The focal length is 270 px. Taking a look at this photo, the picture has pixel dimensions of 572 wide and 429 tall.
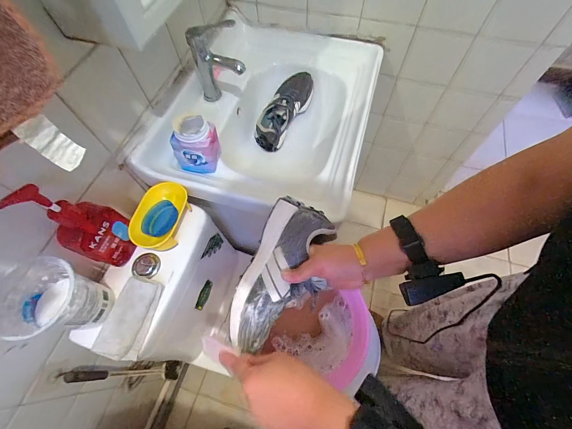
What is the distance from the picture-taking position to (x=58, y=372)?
0.57m

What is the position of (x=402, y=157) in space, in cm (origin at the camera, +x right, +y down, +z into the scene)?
(51.6, -25.1, 120.0)

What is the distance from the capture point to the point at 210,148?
2.015 feet

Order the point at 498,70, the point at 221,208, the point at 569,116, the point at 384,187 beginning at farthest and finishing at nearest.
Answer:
the point at 569,116
the point at 384,187
the point at 498,70
the point at 221,208

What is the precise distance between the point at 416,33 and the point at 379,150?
47.7 cm

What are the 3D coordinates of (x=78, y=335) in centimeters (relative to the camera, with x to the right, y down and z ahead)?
(-39.5, 23.0, 51.6)

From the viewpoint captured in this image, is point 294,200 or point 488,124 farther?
point 488,124

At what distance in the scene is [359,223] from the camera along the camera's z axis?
1528mm

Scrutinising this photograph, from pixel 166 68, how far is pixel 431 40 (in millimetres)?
747

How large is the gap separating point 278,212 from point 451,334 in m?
0.46

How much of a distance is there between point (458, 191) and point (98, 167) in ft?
2.12

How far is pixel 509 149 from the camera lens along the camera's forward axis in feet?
6.32

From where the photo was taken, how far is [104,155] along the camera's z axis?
553 mm

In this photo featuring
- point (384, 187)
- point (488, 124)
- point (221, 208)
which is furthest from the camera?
point (384, 187)

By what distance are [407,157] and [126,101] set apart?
1.07 meters

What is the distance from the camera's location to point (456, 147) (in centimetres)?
108.2

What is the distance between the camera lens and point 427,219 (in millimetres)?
343

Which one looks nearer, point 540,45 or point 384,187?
point 540,45

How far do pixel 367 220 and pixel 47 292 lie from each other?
1374 mm

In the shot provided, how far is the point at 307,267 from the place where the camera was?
0.38m

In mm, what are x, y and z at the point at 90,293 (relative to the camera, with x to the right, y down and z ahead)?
(-339, 137, 470)

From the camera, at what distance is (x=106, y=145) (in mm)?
547

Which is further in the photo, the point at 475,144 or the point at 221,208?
the point at 475,144
